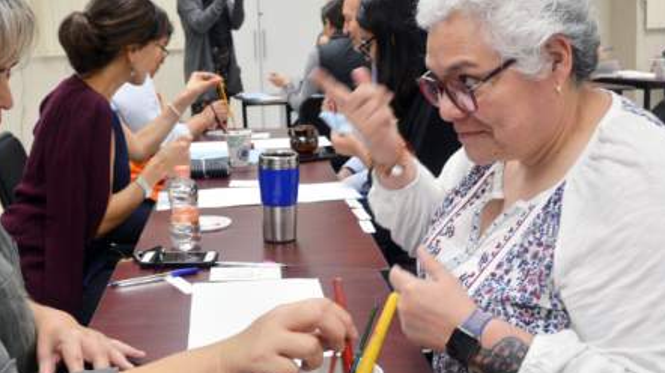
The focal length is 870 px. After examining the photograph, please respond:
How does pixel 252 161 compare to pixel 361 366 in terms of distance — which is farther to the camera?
pixel 252 161

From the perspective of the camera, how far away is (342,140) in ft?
7.70

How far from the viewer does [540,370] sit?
1073 millimetres

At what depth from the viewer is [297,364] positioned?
3.34 ft

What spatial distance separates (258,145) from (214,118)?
0.24 metres

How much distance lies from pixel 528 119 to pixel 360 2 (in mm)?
1583

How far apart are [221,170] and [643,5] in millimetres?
5444

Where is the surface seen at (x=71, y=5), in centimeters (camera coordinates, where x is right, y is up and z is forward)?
(-209, 146, 675)

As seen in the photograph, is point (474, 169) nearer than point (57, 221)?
Yes

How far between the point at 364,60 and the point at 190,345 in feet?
9.18

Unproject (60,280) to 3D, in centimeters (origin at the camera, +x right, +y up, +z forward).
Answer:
(-69, -24, 217)

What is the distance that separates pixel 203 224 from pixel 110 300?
56 centimetres

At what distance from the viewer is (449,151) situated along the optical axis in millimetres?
2565

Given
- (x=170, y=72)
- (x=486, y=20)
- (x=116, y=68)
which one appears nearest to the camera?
(x=486, y=20)

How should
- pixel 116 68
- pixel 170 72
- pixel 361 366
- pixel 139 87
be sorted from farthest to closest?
pixel 170 72, pixel 139 87, pixel 116 68, pixel 361 366

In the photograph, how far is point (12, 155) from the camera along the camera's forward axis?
276cm

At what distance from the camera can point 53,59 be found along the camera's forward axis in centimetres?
692

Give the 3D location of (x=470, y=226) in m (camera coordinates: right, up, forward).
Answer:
(0.23, -0.07, 1.50)

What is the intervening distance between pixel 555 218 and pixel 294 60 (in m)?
5.78

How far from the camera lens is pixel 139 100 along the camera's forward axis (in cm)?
358

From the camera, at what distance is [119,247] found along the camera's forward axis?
259 centimetres

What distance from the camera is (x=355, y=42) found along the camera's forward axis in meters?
3.69

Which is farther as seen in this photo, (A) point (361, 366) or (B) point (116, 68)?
(B) point (116, 68)
